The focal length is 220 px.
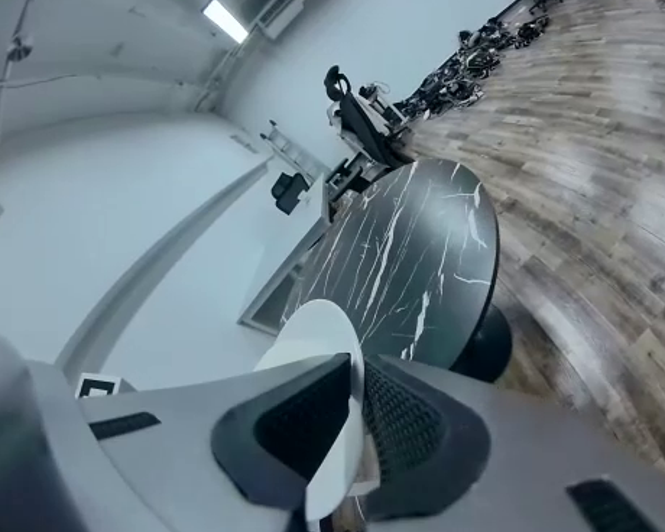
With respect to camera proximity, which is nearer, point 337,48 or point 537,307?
point 537,307

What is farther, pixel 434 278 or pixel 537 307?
pixel 537 307

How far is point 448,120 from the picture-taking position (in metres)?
1.92

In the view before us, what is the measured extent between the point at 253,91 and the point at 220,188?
8.817ft

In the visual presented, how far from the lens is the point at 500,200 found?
100.8 cm

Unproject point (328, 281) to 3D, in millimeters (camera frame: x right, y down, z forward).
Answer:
(-11, 47, 676)

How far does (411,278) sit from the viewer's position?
387 mm

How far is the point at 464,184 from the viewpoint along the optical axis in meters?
0.38

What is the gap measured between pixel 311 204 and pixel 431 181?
969 millimetres

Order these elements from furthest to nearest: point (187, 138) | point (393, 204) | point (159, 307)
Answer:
1. point (187, 138)
2. point (159, 307)
3. point (393, 204)

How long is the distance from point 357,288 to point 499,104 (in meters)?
2.20

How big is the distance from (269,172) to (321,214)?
9.402 feet

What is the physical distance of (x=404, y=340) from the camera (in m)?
0.33

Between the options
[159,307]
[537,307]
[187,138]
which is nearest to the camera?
[537,307]

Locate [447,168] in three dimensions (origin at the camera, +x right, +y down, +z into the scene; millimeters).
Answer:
(275, -233, 450)

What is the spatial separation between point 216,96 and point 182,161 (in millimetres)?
2359

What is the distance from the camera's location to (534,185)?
842mm

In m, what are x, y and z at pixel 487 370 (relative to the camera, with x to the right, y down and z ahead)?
(0.604, 0.437, 0.715)

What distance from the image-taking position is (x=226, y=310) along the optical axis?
147.9 centimetres

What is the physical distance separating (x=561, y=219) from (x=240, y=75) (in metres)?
4.98

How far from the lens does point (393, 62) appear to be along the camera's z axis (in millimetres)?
2962

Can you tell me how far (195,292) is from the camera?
1.40 metres

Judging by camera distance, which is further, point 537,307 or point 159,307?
point 159,307
